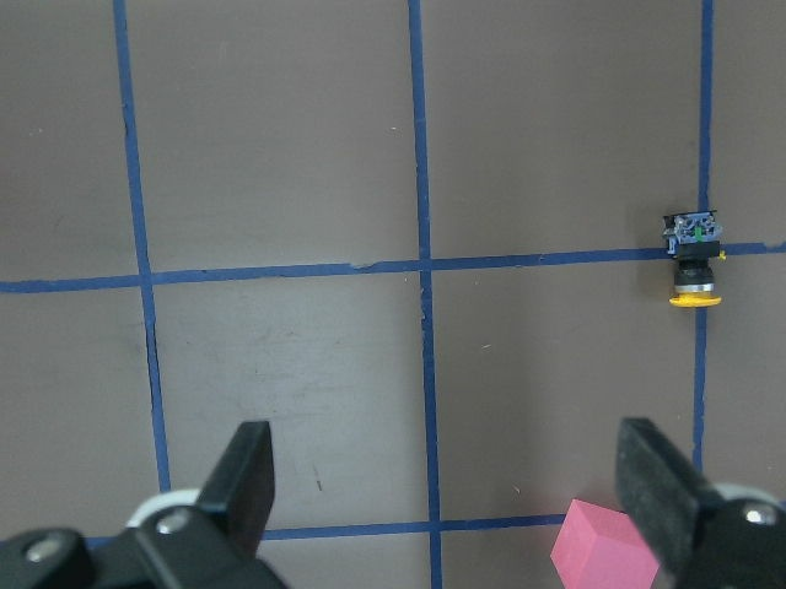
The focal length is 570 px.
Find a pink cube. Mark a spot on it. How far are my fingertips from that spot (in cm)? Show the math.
Where the fingertips would meet: at (444, 431), depth ≈ 15.9 cm
Pink cube: at (602, 552), depth ≈ 45.6 cm
Ahead = object depth − fingertip depth = 45.6 − 15.9 = 29.7 cm
Right of the fingertips ≈ 14.7 cm
Down from the fingertips ≈ 16.9 cm
Straight-line distance = √(ahead² + right² + down²) = √(29.7² + 14.7² + 16.9²) = 37.2 cm
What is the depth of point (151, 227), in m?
0.478
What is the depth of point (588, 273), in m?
0.490
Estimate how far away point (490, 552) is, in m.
0.519
